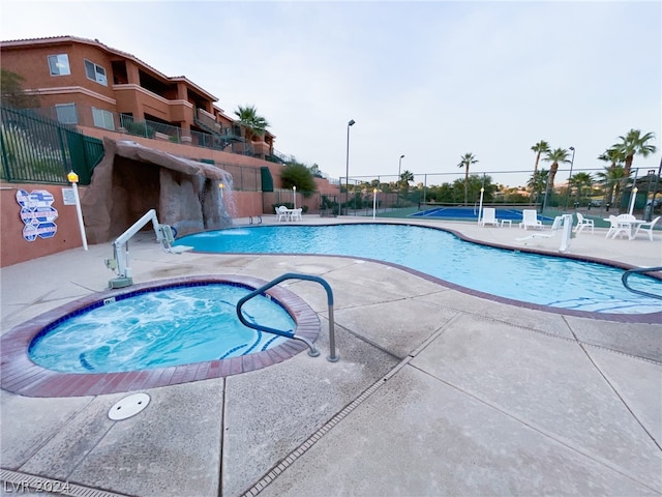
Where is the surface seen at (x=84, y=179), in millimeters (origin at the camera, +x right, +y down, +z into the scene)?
(-7153, -1994, 7844)

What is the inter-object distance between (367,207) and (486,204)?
1060 cm

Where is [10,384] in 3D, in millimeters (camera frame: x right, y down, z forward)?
(-2427, 1031, 2051)

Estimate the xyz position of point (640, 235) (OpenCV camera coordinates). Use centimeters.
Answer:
(1125, -47, 983)

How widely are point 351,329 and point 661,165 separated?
16195 mm

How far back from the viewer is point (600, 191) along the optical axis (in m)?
14.4

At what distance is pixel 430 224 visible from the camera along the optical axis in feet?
45.5

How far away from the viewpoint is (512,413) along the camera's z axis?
1.75 m

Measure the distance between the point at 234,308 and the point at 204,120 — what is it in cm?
2610

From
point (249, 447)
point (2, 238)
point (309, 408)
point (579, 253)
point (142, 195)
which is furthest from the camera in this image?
point (142, 195)

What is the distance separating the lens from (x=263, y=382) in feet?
6.73

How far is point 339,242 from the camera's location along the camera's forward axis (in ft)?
35.2

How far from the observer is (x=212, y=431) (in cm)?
161

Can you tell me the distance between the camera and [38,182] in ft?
20.0

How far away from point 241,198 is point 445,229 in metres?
12.4

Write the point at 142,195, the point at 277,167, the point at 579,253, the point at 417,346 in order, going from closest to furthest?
1. the point at 417,346
2. the point at 579,253
3. the point at 142,195
4. the point at 277,167

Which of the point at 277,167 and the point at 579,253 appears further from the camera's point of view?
the point at 277,167

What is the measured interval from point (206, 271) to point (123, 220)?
21.7 feet

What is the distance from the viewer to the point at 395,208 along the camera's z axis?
68.6ft

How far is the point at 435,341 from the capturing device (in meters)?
2.66

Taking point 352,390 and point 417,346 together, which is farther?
point 417,346

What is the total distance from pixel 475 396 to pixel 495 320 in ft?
4.93

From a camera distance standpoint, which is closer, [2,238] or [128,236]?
[128,236]
